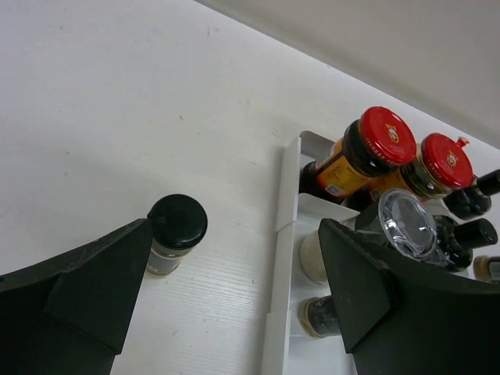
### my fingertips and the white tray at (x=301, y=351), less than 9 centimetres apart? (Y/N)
N

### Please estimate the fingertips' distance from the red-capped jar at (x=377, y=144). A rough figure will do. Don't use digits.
nineteen centimetres

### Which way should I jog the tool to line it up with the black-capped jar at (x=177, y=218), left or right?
left

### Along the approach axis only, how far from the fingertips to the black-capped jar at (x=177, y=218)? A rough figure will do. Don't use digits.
four centimetres

